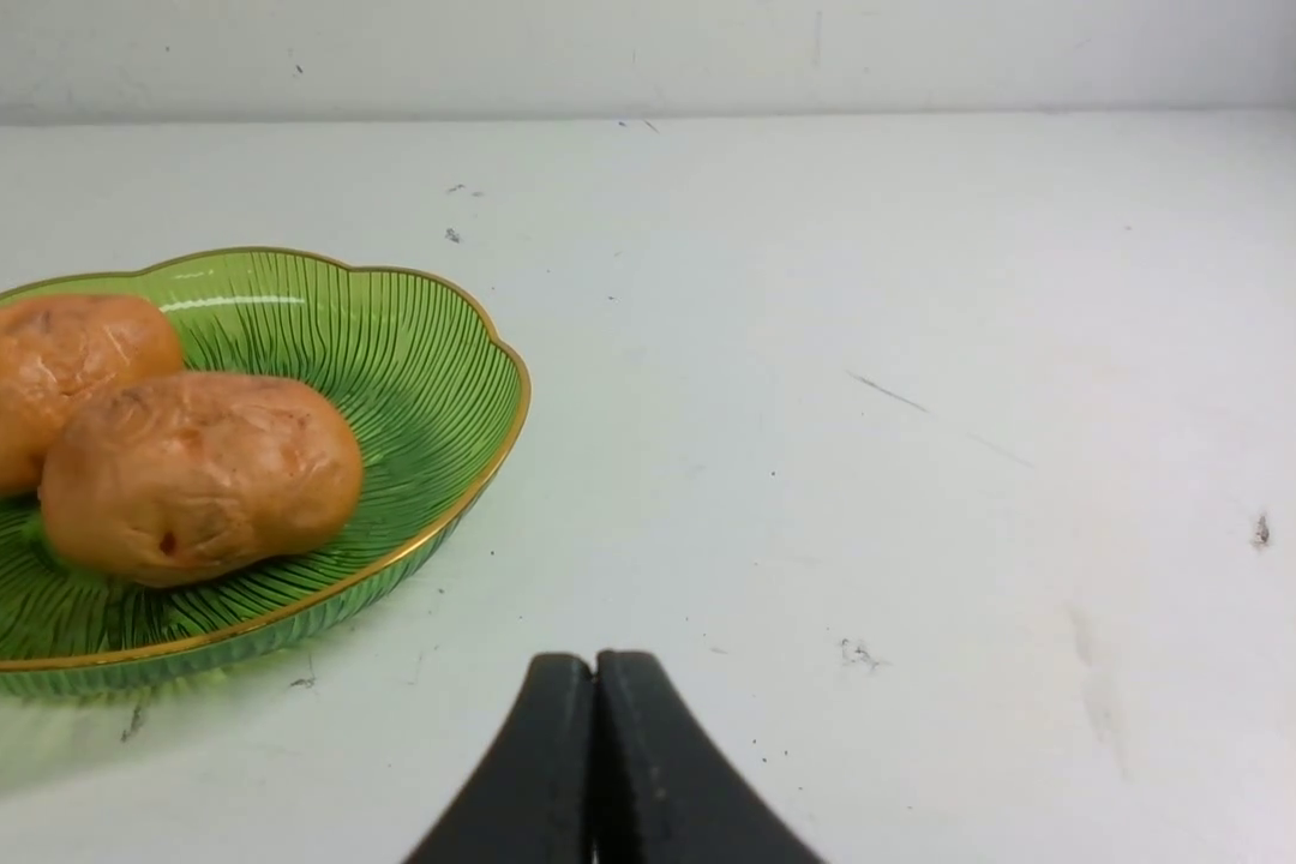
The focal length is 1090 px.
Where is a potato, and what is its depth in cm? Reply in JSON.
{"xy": [207, 463], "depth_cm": 32.1}
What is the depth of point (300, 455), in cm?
33.6
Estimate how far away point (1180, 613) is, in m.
0.35
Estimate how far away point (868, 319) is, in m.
0.51
